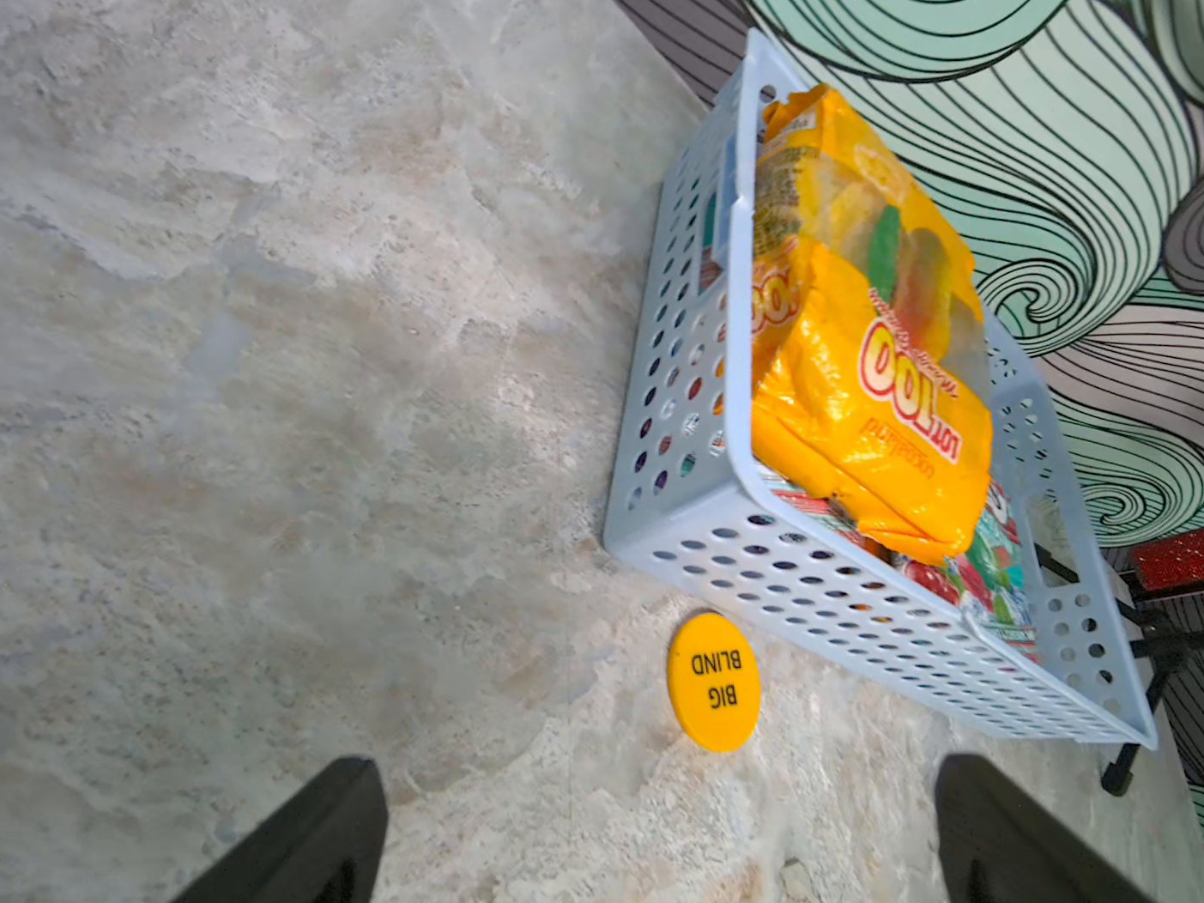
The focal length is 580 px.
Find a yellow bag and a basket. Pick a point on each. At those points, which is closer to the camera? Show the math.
Yellow bag: pixel (870, 355), depth ~ 21.3 cm
Basket: pixel (698, 524), depth ~ 18.5 cm
Depths: 18.5 < 21.3
Closer: basket
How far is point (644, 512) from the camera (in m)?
0.200
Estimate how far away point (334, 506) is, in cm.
16.5
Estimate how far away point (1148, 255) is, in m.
0.492
